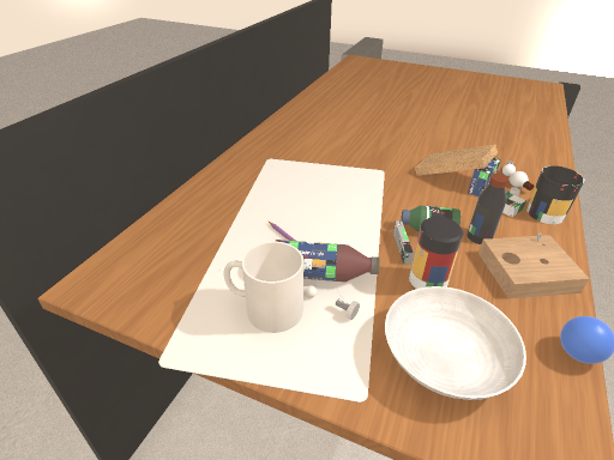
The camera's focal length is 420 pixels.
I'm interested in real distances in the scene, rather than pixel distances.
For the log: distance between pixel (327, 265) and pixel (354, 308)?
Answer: Approximately 9 cm.
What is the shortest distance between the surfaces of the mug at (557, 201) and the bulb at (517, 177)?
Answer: Approximately 4 cm.
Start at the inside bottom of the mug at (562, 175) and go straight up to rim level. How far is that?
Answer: Approximately 9 cm.
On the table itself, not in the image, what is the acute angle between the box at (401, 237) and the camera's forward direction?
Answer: Approximately 3°.
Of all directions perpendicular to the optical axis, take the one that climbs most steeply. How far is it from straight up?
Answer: Approximately 38°.
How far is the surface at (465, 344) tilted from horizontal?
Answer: Approximately 3°.
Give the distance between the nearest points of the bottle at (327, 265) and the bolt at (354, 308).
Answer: Approximately 4 cm.
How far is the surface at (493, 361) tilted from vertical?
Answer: Approximately 57°.
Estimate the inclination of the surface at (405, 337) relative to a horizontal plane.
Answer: Approximately 31°.
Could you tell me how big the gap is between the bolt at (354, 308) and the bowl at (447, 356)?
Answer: Approximately 5 cm.
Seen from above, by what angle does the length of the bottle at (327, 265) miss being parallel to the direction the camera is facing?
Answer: Approximately 85°.
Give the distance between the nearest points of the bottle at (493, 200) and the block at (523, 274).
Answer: Approximately 2 cm.
